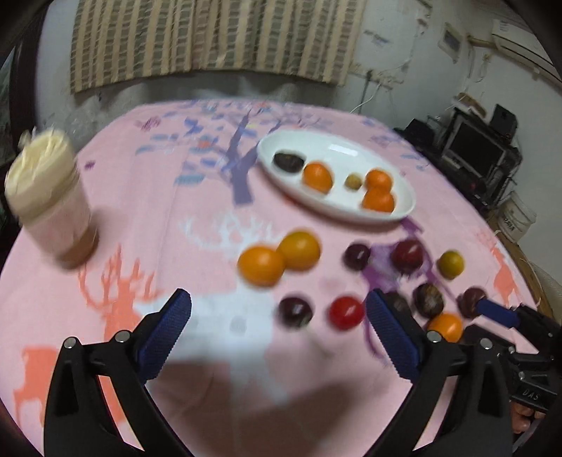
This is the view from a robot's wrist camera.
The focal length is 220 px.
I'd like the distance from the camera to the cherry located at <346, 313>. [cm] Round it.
Roughly 15 centimetres
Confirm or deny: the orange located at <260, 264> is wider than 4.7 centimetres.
No
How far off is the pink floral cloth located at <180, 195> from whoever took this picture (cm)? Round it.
Roughly 24 centimetres
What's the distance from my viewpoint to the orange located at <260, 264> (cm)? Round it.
Roughly 16 centimetres
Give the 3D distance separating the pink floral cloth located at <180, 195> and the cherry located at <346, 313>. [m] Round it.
Roughly 0.22 metres
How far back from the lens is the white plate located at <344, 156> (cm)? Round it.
Roughly 39 centimetres
